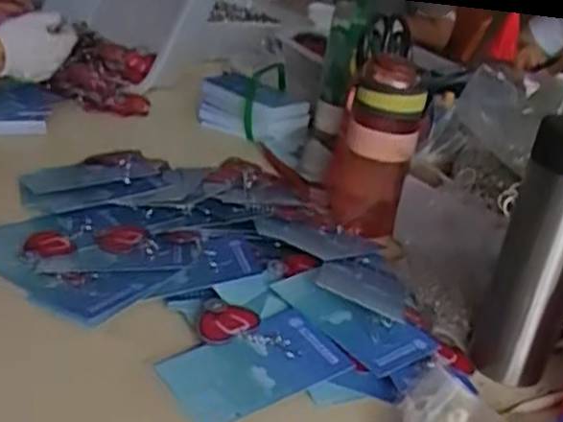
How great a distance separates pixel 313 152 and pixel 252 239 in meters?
0.349

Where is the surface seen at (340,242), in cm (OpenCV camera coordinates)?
(6.1, 3.2, 79.0)

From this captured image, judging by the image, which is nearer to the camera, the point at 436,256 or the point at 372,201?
the point at 436,256

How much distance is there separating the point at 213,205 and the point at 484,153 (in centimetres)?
29.4

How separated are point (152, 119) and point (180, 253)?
398 millimetres

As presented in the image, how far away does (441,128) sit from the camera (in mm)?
830

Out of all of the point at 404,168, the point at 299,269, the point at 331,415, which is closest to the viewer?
the point at 331,415

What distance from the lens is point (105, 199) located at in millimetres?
780

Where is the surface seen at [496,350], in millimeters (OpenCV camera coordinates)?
(176, 115, 624)

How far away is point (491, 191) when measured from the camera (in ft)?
2.519

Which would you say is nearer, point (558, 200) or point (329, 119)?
point (558, 200)

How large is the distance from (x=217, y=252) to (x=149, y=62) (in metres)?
0.518

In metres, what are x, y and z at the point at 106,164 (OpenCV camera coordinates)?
(-0.196, -0.052, 0.849)

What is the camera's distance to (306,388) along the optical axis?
0.563m

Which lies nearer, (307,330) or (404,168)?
(307,330)

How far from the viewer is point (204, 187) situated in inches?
31.90

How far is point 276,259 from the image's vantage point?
70.0cm

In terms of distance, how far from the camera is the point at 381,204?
0.810 m

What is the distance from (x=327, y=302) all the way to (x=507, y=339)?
14.9cm

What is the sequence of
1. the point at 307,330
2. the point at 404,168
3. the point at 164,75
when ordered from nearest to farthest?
the point at 307,330
the point at 404,168
the point at 164,75

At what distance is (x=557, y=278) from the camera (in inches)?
23.25

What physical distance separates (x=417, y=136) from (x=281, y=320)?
0.275 m

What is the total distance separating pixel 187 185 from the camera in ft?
2.627
